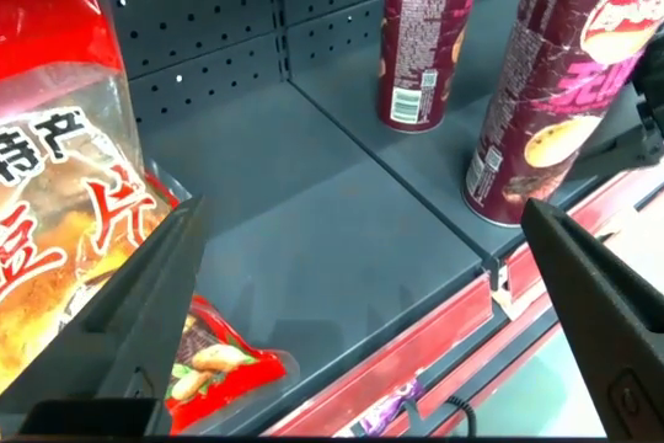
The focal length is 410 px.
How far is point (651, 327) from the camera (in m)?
0.085
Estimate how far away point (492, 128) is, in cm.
28.0
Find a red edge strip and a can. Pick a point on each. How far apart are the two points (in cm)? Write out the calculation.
Red edge strip: at (390, 368), depth ≈ 26.6 cm
Can: at (578, 38), depth ≈ 20.7 cm
Offset across the image ≈ 20.9 cm
Depth offset = 26.6 - 20.7 = 5.9 cm
Straight-line distance = √(offset across the image² + depth offset²) = √(20.9² + 5.9²) = 21.7 cm
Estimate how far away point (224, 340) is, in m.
0.230
